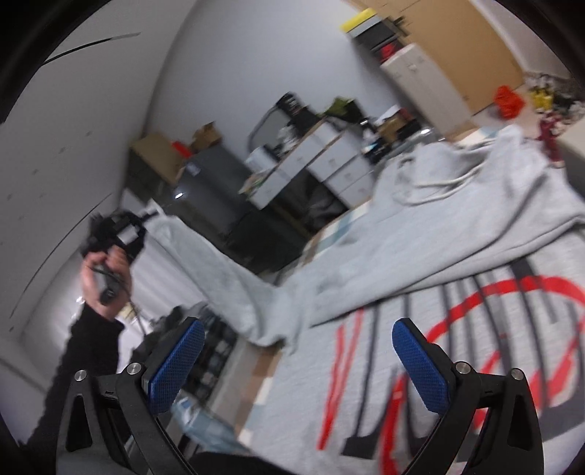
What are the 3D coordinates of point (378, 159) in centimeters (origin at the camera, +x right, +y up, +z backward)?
(43.0, 52.2, -110.4)

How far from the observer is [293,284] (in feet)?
1.721

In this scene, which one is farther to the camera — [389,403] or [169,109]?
[169,109]

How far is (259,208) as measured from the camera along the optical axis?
1.935m

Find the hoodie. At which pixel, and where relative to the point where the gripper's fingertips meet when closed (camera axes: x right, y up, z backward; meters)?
[421, 234], offset (0.190, 0.068, -0.190)

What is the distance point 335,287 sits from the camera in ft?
1.376

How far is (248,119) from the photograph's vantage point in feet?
5.860

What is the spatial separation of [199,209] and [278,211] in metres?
0.824

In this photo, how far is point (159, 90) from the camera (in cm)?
166.4

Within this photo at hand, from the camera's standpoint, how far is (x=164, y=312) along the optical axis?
2767 millimetres

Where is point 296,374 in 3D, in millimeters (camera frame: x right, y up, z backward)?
(-6, -195, -329)

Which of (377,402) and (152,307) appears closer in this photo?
(377,402)

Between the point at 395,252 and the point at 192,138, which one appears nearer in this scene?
the point at 395,252

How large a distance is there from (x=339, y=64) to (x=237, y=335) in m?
1.865

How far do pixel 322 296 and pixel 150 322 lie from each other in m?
3.180

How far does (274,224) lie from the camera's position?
1.989 m

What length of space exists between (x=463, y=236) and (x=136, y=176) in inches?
120.59

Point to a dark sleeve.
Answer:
[88, 351]

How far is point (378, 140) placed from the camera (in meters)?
1.059
